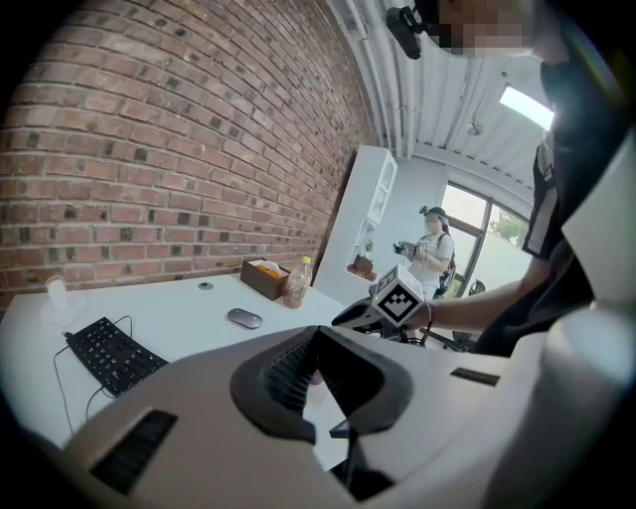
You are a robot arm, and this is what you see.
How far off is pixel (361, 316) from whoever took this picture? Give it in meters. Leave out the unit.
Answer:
0.283
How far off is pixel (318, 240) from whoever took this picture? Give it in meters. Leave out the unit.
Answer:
1.363
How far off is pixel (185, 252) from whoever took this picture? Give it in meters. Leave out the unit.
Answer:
0.461
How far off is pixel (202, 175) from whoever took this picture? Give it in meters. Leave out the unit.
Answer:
0.417
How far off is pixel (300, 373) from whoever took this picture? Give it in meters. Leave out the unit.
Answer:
0.082
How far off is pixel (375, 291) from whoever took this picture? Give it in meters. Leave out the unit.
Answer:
0.284
